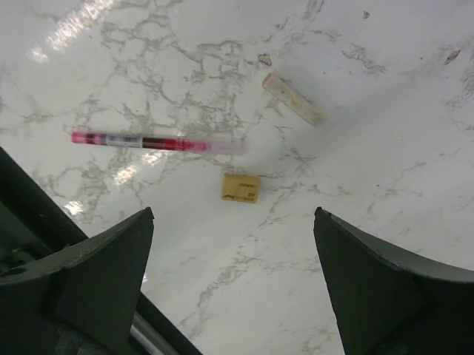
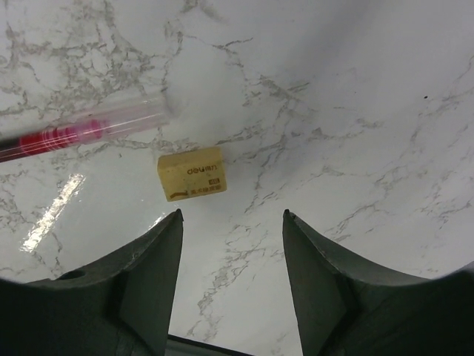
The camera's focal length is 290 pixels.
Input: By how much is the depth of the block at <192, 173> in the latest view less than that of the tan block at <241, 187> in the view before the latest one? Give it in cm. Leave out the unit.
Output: 11.0
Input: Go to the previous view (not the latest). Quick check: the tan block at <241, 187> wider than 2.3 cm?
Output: yes
